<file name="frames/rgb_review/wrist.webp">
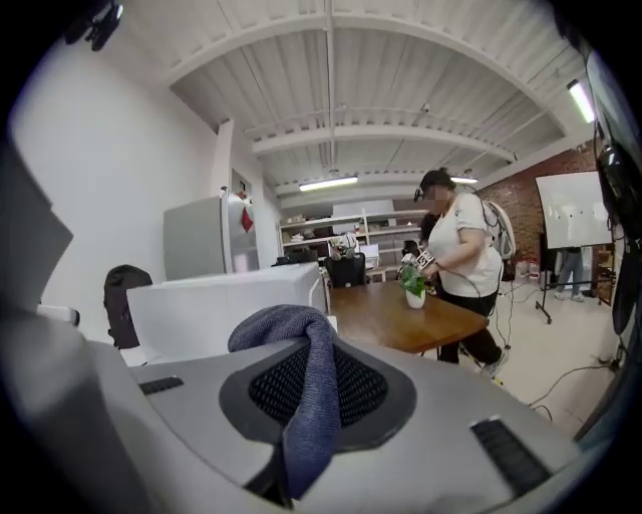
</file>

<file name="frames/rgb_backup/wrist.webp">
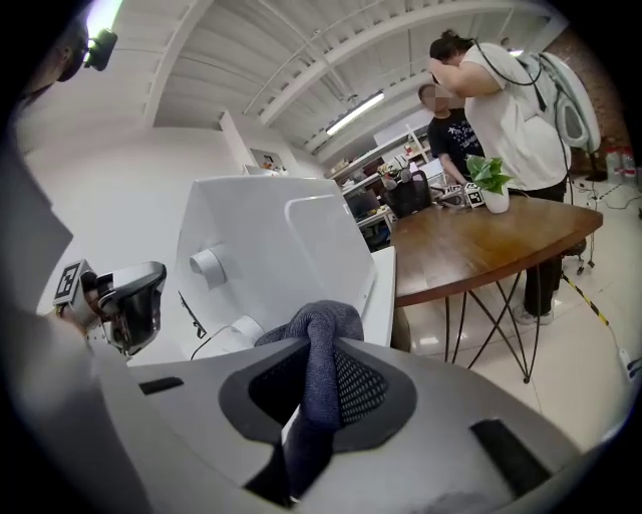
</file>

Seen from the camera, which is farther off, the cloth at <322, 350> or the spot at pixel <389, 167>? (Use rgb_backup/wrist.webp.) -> spot at pixel <389, 167>
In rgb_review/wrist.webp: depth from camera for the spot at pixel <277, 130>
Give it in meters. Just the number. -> 1.8
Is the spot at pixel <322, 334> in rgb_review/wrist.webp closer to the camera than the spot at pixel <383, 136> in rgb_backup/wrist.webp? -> Yes.
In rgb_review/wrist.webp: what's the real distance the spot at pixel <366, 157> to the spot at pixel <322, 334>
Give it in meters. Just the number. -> 3.5
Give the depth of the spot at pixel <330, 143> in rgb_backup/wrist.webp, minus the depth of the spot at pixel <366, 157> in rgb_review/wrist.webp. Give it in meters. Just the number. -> 0.4
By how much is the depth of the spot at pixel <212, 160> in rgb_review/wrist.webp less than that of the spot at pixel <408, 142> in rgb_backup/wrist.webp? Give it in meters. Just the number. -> 1.0
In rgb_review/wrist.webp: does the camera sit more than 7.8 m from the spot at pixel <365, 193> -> No.
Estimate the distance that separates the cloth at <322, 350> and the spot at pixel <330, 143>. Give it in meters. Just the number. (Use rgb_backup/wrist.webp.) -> 4.2
